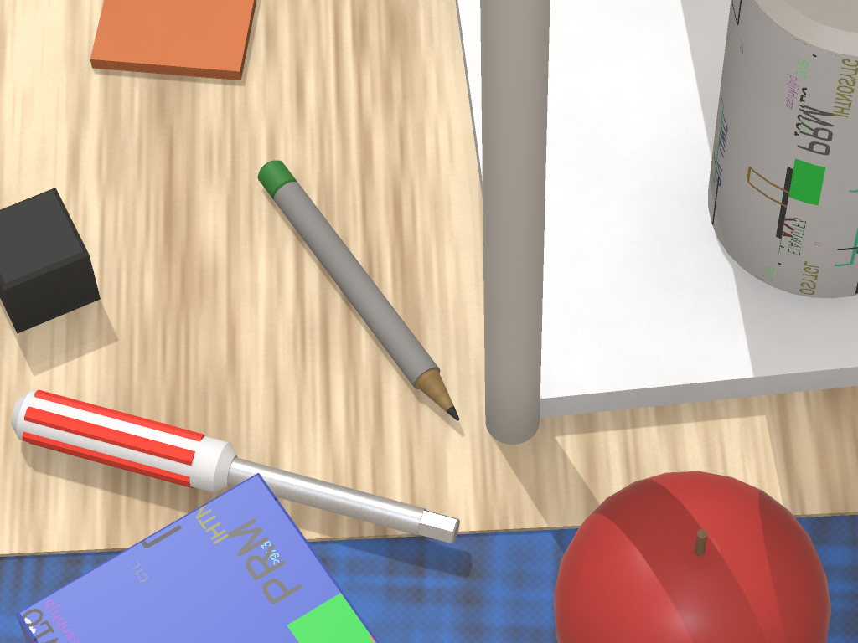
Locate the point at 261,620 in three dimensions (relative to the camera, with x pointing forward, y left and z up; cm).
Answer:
(57.6, 3.8, -6.7)

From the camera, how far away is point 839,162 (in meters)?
0.68

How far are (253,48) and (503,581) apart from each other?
0.656ft

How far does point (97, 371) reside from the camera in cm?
75.1

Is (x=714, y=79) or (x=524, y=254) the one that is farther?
(x=714, y=79)

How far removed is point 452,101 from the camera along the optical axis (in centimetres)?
79.8

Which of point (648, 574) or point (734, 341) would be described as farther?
point (734, 341)

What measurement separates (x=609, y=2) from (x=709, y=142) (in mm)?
61

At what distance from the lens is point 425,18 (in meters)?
0.81

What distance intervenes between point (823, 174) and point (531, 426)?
0.11 metres

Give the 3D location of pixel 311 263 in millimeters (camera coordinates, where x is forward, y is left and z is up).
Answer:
(768, 35, 17)

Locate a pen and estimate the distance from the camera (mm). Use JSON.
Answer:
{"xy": [355, 284], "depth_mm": 754}

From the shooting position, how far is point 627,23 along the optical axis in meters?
0.80

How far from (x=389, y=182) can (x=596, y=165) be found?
0.209 feet

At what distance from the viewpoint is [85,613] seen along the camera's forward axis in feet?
1.90

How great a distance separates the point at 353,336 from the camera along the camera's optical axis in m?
0.76

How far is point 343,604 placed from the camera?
577 mm

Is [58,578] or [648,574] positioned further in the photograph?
[58,578]
